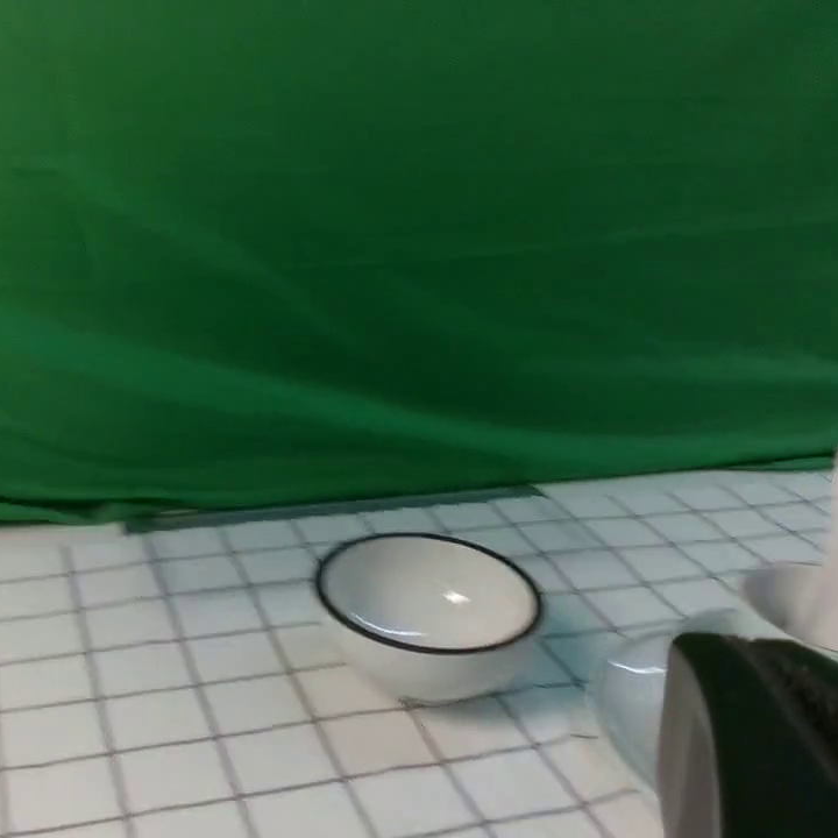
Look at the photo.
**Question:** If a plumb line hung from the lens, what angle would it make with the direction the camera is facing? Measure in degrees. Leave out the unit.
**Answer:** 69

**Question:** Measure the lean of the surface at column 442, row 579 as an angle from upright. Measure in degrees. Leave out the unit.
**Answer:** 44

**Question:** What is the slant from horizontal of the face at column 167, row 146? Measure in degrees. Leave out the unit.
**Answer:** 90

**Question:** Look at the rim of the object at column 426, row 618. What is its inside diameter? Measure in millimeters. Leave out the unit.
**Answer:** 101

